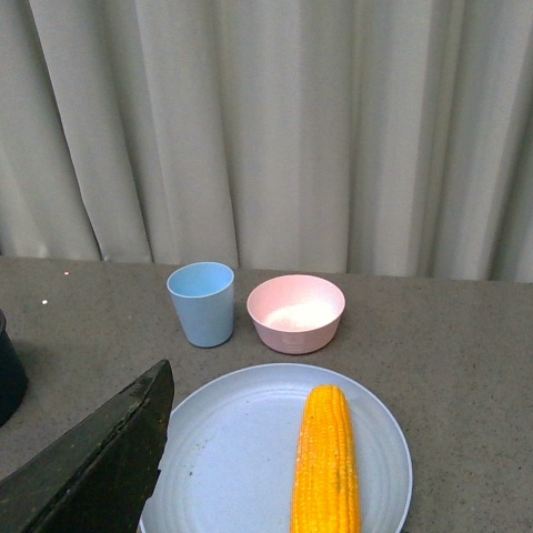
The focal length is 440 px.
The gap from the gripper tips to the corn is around 26 cm.
